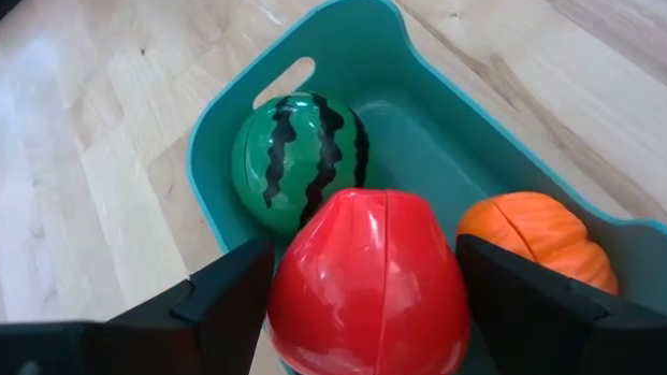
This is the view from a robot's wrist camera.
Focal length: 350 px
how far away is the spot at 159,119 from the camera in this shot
About 236 mm
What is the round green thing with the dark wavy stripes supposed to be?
It looks like a toy watermelon.
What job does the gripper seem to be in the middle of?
It seems to be moving a shiny red toy into or out of a teal bin that holds other toy produce.
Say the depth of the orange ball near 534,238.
About 97 mm
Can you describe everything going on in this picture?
A black gripper holds a glossy red, rounded toy close to the camera, above a teal bin with a handle slot. Inside the bin are a green ball with dark stripes and an orange, ridged toy like a pumpkin. The bin rests on a light wood surface.
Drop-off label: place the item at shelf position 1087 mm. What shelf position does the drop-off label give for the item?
The label gives a shelf position of 1087 mm.
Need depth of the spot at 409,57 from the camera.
About 140 mm
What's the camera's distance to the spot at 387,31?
About 140 mm
